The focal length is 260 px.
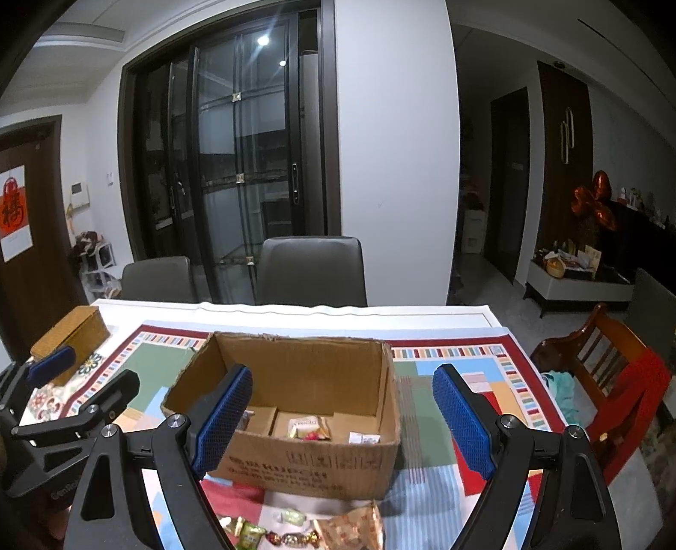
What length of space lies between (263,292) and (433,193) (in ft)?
2.990

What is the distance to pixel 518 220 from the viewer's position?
224.8 centimetres

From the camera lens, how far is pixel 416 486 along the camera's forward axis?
0.241m

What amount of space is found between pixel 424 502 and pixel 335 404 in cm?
19.2

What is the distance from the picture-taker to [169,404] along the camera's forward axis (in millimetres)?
208

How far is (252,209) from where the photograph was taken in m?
1.466

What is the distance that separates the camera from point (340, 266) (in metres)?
0.890

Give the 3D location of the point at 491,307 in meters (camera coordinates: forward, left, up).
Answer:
(1.984, -1.319, -0.263)

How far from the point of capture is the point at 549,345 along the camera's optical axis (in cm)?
52.0

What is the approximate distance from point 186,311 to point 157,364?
243 millimetres

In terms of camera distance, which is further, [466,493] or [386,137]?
[386,137]

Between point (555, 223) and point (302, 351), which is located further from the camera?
point (555, 223)

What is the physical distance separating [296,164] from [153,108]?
1.354m

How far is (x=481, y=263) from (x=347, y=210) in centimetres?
236.5

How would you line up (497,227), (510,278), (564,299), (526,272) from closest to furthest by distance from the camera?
1. (564,299)
2. (526,272)
3. (510,278)
4. (497,227)

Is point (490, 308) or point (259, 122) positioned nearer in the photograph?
point (259, 122)

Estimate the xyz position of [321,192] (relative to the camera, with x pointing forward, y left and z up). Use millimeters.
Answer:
(1365, 87, 442)

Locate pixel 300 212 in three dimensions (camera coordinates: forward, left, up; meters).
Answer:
(1.424, 0.207, 0.344)

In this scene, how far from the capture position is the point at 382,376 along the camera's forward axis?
30.7cm

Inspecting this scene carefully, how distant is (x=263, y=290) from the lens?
928mm

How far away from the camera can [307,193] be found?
1.384 metres

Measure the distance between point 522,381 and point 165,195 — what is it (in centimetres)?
236.0

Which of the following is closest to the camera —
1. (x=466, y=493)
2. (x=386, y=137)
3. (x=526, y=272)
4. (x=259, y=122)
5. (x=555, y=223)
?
(x=466, y=493)
